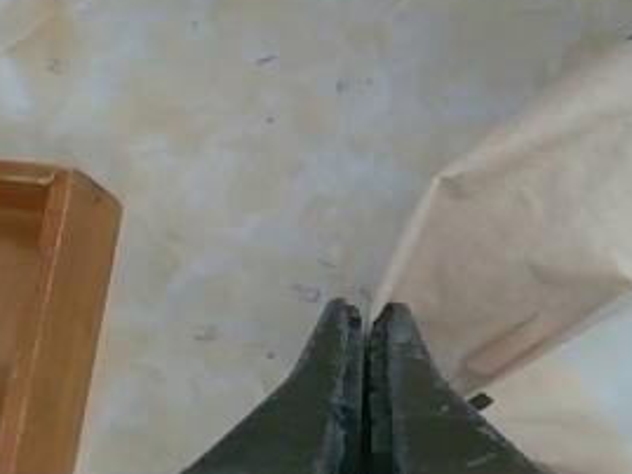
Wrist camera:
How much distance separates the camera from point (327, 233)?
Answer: 33.0 cm.
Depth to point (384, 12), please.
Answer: 34.7 cm, roughly.
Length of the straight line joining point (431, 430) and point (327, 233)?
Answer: About 23.6 cm.
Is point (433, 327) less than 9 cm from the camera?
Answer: nope
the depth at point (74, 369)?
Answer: It's about 31.2 cm away.
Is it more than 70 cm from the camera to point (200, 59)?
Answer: nope
